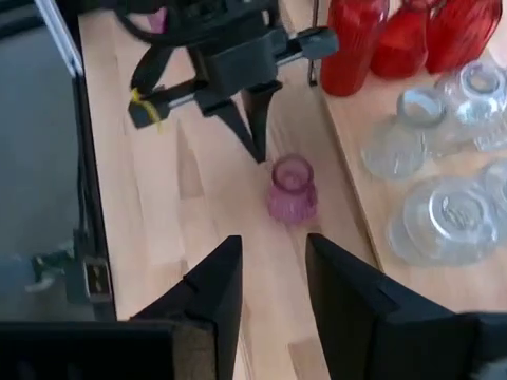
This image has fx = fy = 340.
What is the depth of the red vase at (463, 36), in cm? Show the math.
True size ~ 6.3 cm
Opposite edges: (427, 36), (490, 36)
Apparent size = 490 - 427 = 63 px
Depth = focal length * true size / apparent size = 340 * 6.3 / 63 = 34.0 cm
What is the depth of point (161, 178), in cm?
44.6
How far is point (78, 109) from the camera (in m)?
0.495
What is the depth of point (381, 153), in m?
0.346
